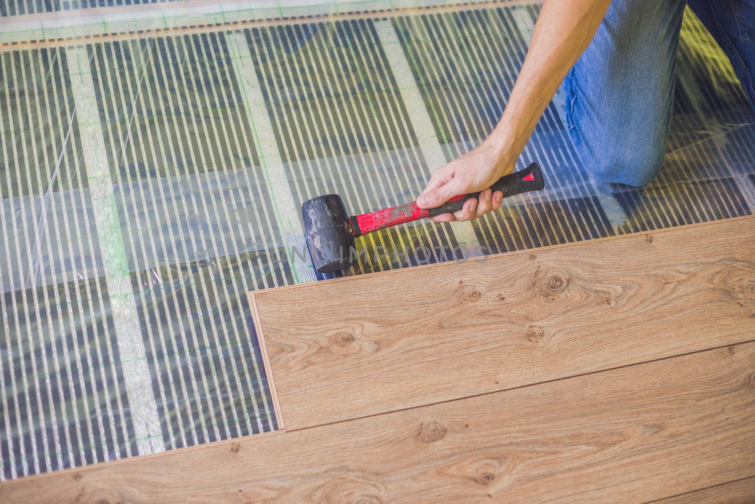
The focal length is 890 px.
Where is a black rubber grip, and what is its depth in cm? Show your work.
Position in the image: (503, 186)
Edges: (430, 213), (542, 173)
Size in the image = sqrt((542 - 430)^2 + (213 - 173)^2) = 119 px
True size ≈ 15.4 cm
Depth = focal length * true size / size in the image = 890 * 15.4 / 119 = 115.2 cm
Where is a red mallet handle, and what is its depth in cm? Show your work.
Position in the image: (448, 206)
Edges: (352, 228), (542, 176)
Size in the image = sqrt((542 - 352)^2 + (228 - 176)^2) = 197 px
True size ≈ 25.4 cm
Depth = focal length * true size / size in the image = 890 * 25.4 / 197 = 114.8 cm
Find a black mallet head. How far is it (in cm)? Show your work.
Position in the image: (328, 233)
Edges: (321, 196), (335, 271)
Size in the image = sqrt((335 - 321)^2 + (271 - 196)^2) = 76 px
True size ≈ 9.7 cm
Depth = focal length * true size / size in the image = 890 * 9.7 / 76 = 113.6 cm
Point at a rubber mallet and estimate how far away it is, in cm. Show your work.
Position in the image: (344, 229)
Edges: (308, 240), (541, 176)
Size in the image = sqrt((541 - 308)^2 + (240 - 176)^2) = 242 px
True size ≈ 30.9 cm
Depth = focal length * true size / size in the image = 890 * 30.9 / 242 = 113.6 cm
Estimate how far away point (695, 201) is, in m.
1.307
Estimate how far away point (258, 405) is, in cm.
108.8
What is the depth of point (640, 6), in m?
1.220
